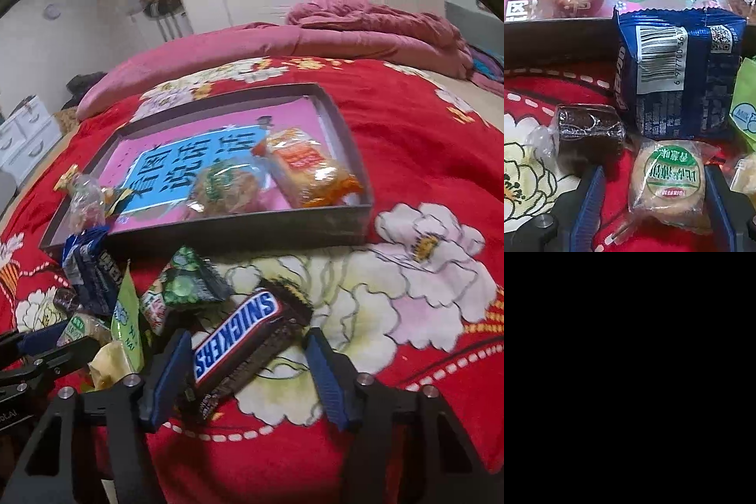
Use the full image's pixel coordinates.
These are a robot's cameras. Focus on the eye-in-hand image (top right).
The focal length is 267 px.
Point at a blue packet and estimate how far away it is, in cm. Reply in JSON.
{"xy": [679, 82], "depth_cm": 11.8}
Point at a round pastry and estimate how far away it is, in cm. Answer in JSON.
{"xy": [668, 185], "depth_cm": 10.2}
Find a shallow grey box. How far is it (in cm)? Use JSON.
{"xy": [524, 41], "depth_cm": 11.5}
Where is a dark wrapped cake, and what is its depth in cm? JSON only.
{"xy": [588, 133], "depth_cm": 10.1}
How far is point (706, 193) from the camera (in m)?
0.10
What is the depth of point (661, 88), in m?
0.12
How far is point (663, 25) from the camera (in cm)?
11.3
